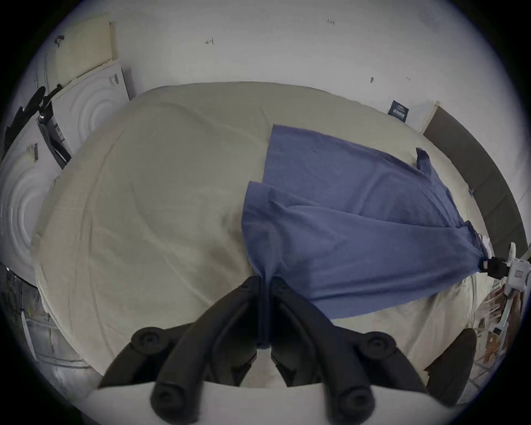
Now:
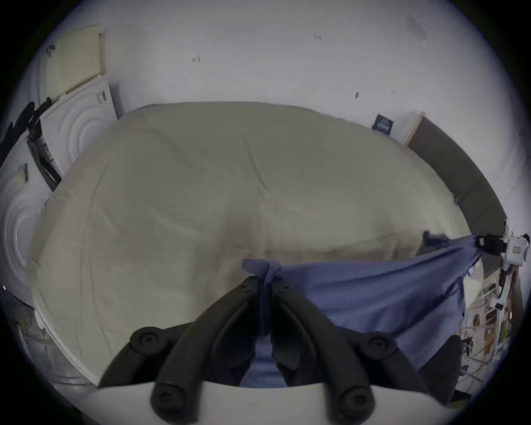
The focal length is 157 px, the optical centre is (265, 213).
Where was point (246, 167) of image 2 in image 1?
[261, 130]
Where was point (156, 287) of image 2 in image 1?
[156, 241]
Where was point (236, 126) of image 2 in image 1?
[250, 99]
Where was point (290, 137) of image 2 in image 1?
[306, 111]
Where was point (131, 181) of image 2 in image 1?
[142, 145]
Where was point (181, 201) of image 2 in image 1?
[192, 157]
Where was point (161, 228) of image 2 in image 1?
[169, 182]
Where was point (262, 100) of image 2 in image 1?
[276, 81]
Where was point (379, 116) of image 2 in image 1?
[394, 102]
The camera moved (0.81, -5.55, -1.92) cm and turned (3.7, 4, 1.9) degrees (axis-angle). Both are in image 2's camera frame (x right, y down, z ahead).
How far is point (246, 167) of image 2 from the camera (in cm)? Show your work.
Match in image 1: (261, 130)
Lens distortion: too large to triangulate
Depth by eye ~ 33.6 cm
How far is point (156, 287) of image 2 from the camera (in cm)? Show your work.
Match in image 1: (156, 241)
Lens distortion: too large to triangulate
Depth by eye ~ 17.1 cm
